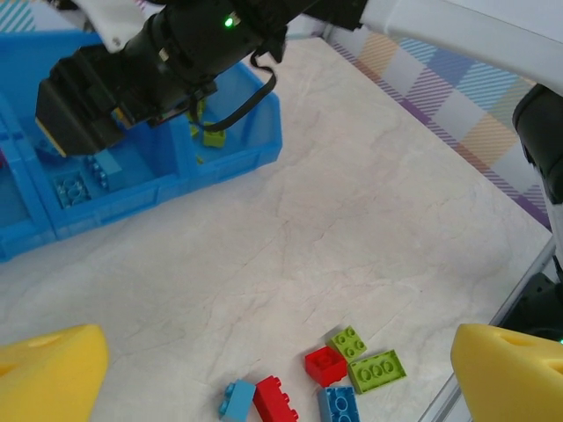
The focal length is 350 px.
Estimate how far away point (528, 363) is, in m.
0.067
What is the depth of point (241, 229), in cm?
46.0
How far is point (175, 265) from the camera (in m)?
0.403
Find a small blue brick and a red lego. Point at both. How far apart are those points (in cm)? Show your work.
Small blue brick: at (239, 393), depth ≈ 31.1 cm
Red lego: at (325, 364), depth ≈ 35.4 cm
Offset across the image ≈ 8.5 cm
Depth offset = 35.4 − 31.1 = 4.3 cm
Straight-line distance = √(offset across the image² + depth offset²) = √(8.5² + 4.3²) = 9.5 cm
